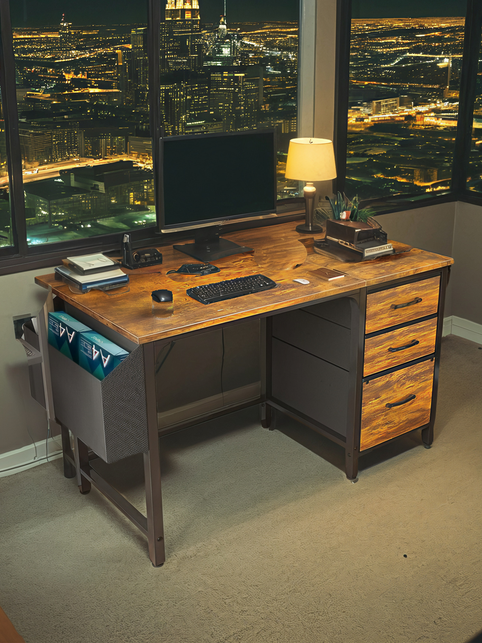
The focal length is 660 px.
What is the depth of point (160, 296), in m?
2.203
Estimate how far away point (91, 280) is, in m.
2.430
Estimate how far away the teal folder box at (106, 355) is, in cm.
215.0
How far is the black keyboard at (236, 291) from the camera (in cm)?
239.8
